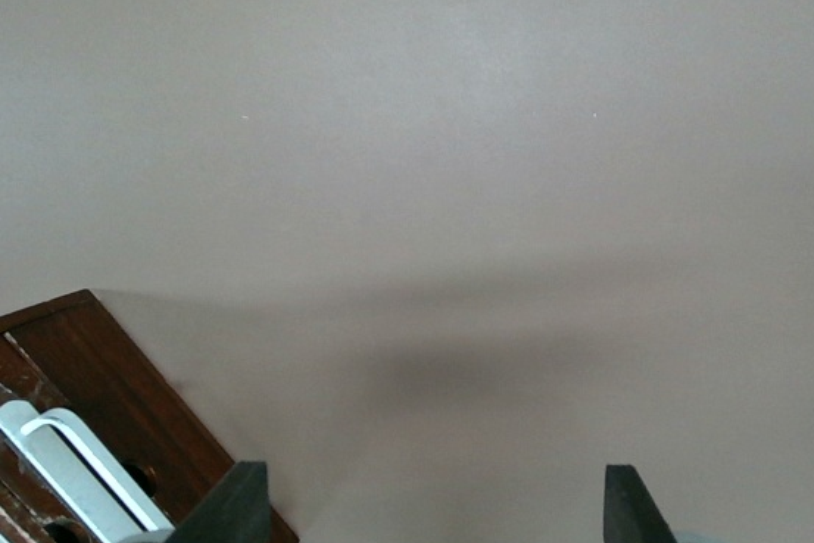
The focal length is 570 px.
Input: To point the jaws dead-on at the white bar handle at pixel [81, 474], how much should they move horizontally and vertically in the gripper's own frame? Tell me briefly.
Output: Shift 290 mm to the left and 156 mm down.
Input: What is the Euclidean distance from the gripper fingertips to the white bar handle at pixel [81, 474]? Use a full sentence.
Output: The separation between the fingertips and the white bar handle at pixel [81, 474] measures 415 mm.
